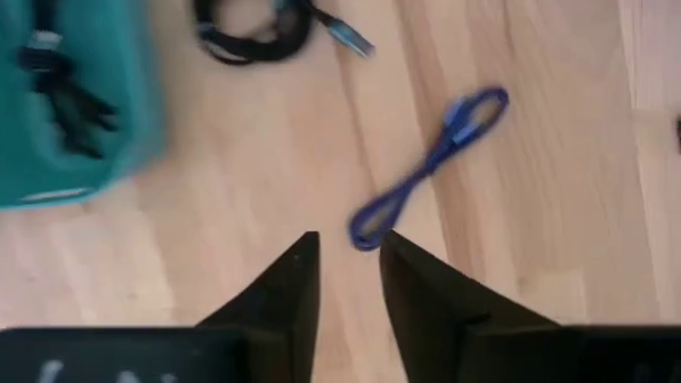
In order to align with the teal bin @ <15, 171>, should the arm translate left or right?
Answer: Left.
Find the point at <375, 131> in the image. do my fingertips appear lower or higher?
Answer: Lower.
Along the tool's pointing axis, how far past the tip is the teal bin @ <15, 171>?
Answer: 0.169 meters.
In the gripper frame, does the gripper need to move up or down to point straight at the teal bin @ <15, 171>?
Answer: Down.
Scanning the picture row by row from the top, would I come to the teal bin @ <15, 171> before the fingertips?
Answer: Yes.
